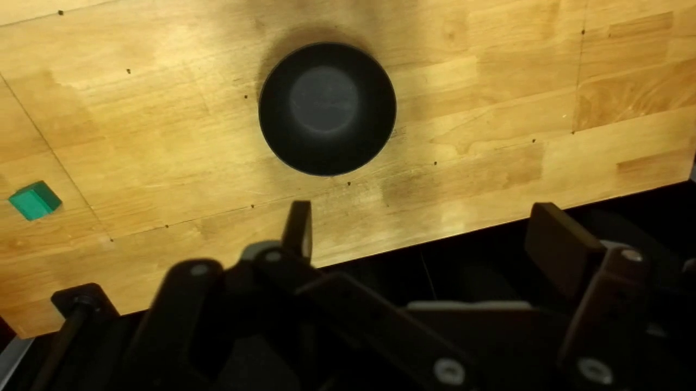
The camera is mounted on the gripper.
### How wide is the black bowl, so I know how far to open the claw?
Approximately 16.8 centimetres.

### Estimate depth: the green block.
Approximately 52.6 centimetres.

